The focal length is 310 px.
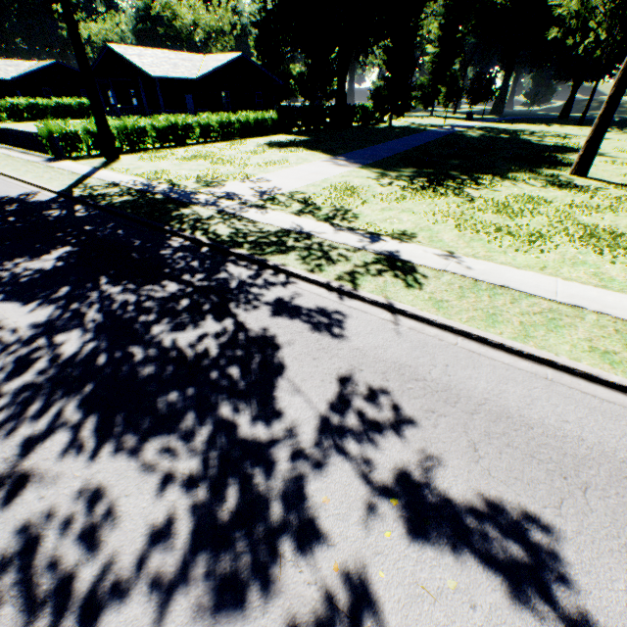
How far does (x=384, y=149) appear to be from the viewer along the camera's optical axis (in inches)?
959

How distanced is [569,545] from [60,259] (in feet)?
35.0

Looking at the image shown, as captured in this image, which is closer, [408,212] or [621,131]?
[408,212]

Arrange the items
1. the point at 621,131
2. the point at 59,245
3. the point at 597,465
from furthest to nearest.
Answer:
the point at 621,131, the point at 59,245, the point at 597,465

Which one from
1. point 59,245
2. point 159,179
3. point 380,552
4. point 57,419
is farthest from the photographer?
point 159,179

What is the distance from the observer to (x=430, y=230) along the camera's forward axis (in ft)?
32.4

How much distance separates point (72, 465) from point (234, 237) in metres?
6.65

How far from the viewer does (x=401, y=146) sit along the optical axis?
84.9 ft

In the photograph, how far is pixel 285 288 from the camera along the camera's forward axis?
22.5ft

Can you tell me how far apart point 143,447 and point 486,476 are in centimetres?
398

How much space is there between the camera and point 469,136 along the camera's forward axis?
3291 cm

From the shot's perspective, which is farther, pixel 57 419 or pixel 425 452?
pixel 57 419

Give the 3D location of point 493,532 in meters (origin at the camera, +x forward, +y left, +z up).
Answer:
(3.07, -1.76, -2.14)

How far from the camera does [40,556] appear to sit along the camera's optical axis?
286 centimetres

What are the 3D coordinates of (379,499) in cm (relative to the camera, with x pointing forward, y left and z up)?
(330, -70, -196)

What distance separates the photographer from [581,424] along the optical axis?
4105 millimetres

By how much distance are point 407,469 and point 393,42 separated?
46851 mm

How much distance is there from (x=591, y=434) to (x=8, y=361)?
837 cm

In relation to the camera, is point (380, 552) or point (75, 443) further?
point (75, 443)

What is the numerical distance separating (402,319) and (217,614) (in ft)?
15.8

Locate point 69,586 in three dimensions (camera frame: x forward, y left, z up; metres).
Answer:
(2.69, 2.10, -2.34)

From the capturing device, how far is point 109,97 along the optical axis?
128ft

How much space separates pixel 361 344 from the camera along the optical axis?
5.37 metres
